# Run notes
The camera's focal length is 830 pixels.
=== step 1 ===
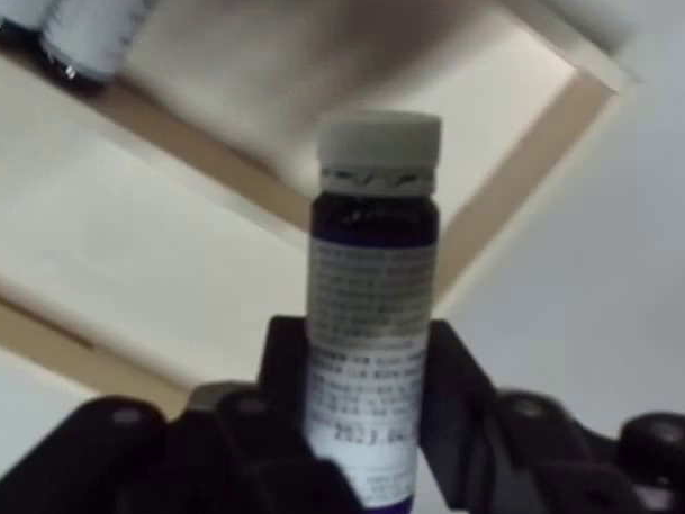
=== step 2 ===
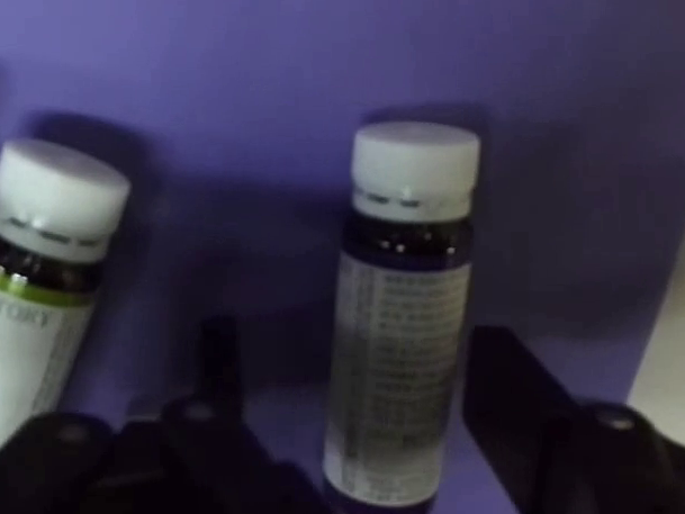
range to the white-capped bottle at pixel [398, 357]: 15.9 centimeters
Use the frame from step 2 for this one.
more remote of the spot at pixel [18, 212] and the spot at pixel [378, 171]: the spot at pixel [378, 171]
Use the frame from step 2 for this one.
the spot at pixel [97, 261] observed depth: 13.9 centimeters
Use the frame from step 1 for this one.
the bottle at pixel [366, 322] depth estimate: 15.4 centimeters
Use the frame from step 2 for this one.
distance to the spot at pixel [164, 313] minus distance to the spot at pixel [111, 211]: 2.8 centimeters
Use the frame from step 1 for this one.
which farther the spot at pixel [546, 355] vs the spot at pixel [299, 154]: the spot at pixel [546, 355]
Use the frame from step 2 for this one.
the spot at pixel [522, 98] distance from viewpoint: 17.4 centimeters
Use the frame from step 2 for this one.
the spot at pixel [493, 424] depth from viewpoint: 16.1 centimeters
